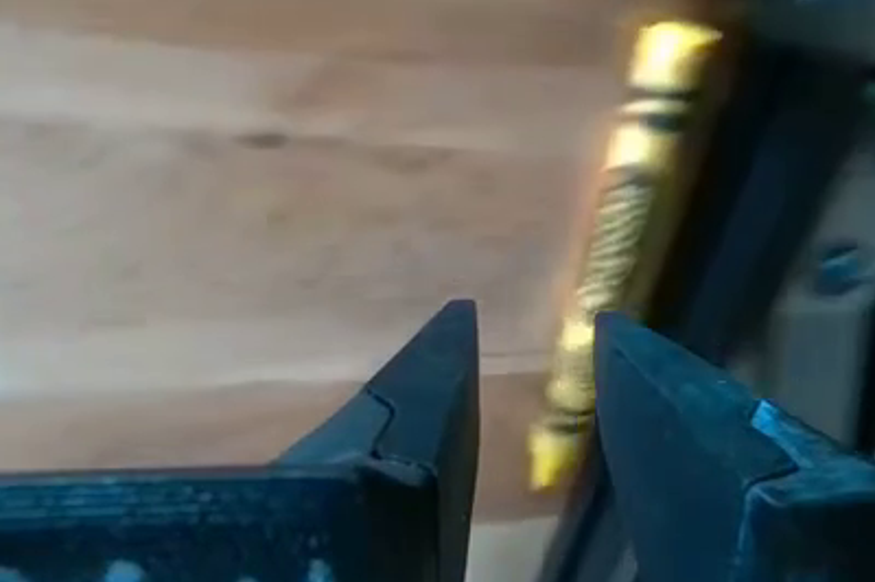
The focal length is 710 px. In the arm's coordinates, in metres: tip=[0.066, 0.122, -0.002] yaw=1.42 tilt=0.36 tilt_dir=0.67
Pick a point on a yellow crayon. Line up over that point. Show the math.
Yellow crayon: at (624, 237)
Where the gripper would land: (525, 279)
Error right in the image ≈ 0.016 m
Error up in the image ≈ 0.007 m
Image right, in the arm's axes = (cos(yaw), sin(yaw)) = (cos(1.42), sin(1.42)) = (0.150, 0.989)
Image up, in the arm's axes = (-sin(yaw), cos(yaw)) = (-0.989, 0.150)
Move = error right × image right + error up × image up = 0.016 × (0.150, 0.989) + 0.007 × (-0.989, 0.150) = (-0.005, 0.017) m
New position = tip + move = (0.066, 0.122) + (-0.005, 0.017) = (0.061, 0.139) m
Length of the move = √((-0.005)² + 0.017²) = 0.018 m
Lined up already (within 0.02 m)? 0.018 < 0.02, so yes
